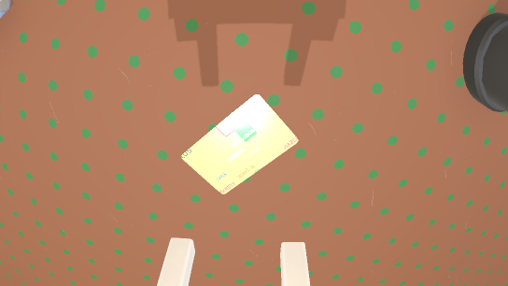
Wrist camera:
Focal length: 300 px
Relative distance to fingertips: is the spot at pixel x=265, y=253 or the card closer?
card

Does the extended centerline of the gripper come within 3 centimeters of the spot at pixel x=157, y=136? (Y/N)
N

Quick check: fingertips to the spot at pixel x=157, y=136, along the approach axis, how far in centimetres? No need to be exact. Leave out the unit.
12

